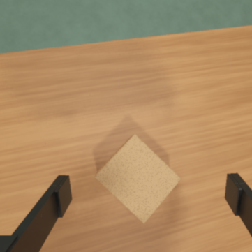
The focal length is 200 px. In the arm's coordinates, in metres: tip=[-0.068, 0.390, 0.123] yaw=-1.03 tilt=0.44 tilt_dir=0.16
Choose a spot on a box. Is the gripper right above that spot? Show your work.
Box: pixel (137, 178)
Spot straight below the gripper: (135, 172)
Error right in the picture ~ 0.001 m
Error up in the picture ~ -0.005 m
Picture right, in the arm's axes = (cos(yaw), sin(yaw)) = (cos(-1.03), sin(-1.03)) = (0.515, -0.857)
Picture up, in the arm's axes = (-sin(yaw), cos(yaw)) = (0.857, 0.515)
Move = error right * picture right + error up * picture up = 0.001 * (0.515, -0.857) + (-0.005) * (0.857, 0.515) = (-0.004, -0.003) m
New position = tip + move = (-0.068, 0.390) + (-0.004, -0.003) = (-0.072, 0.387) m
Length of the move = sqrt((-0.004)**2 + (-0.003)**2) = 0.005 m
Lined up (within 0.02 m)? 0.005 < 0.02, so yes
